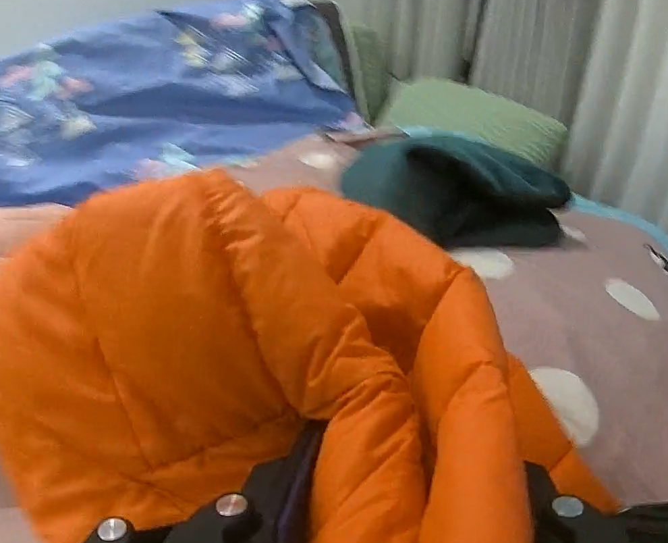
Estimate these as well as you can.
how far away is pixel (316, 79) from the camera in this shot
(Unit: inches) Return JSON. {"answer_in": 45.3}
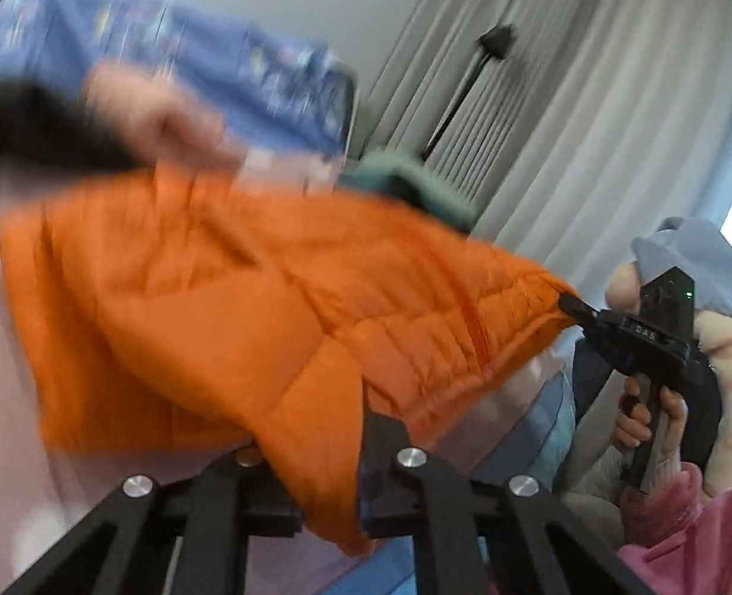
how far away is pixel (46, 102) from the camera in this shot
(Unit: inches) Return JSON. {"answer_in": 9.3}
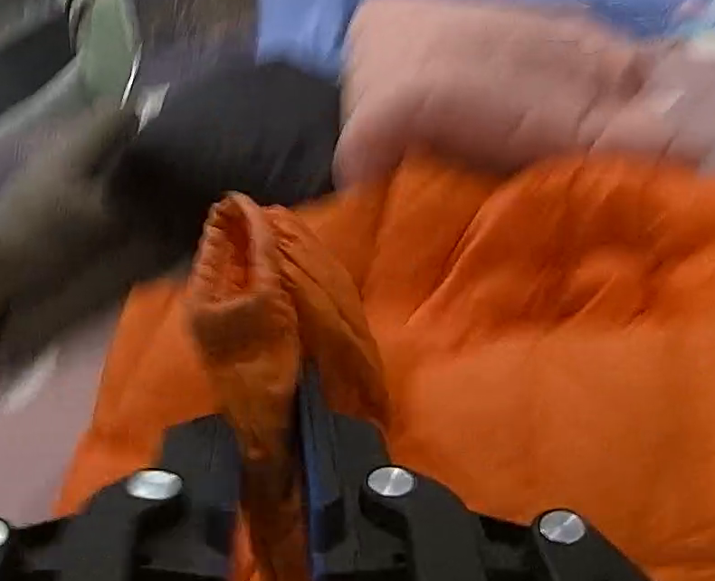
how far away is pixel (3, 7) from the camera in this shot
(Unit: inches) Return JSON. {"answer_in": 110.4}
